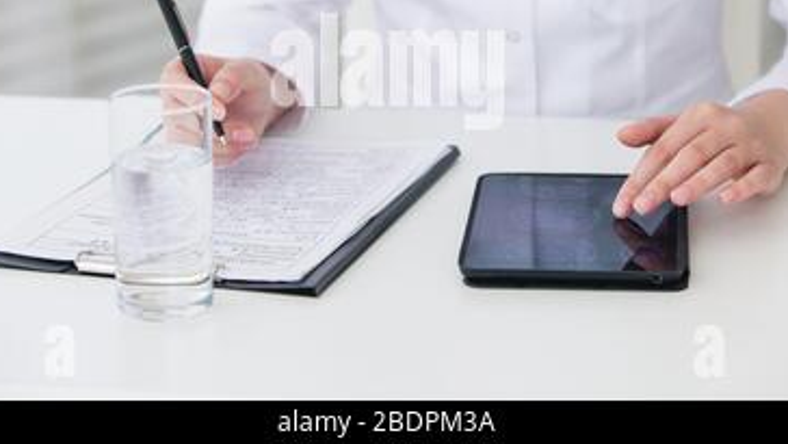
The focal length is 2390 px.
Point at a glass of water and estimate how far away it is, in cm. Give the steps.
Position in the image: (163, 200)
Opposite edges: (161, 85), (163, 319)
Apparent size = sqrt((163 - 161)**2 + (319 - 85)**2) = 234 px
Real size ~ 14.5 cm
Distance = focal length * real size / apparent size = 2390 * 14.5 / 234 = 148.1 cm
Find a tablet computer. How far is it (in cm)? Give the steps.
Position in the image: (570, 237)
Opposite edges: (466, 226), (687, 250)
Apparent size = sqrt((687 - 466)**2 + (250 - 226)**2) = 222 px
Real size ~ 14.5 cm
Distance = focal length * real size / apparent size = 2390 * 14.5 / 222 = 156.1 cm
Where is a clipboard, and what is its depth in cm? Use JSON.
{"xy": [286, 289], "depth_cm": 149.9}
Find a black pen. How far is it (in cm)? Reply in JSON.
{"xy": [185, 48], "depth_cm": 168.6}
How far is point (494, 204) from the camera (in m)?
1.629
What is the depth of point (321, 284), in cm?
150.3
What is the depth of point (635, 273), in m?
1.499
